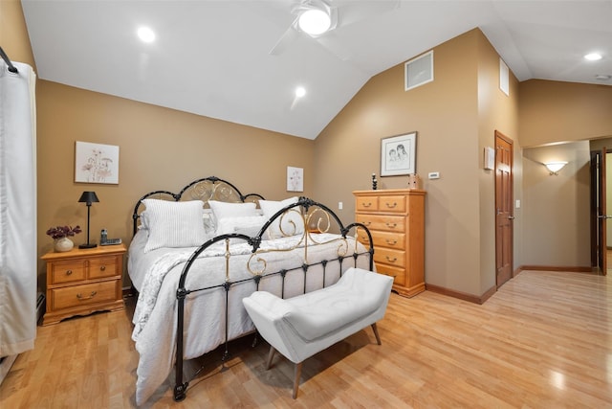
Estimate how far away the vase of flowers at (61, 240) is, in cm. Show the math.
Endpoints: (45, 232), (81, 232)
True size ≈ 35.4 cm
Apparent size = 81 − 45 = 36 px
Focal length ≈ 250 px
Distance = focal length × true size / apparent size = 250 × 35.4 / 36 = 245.8 cm
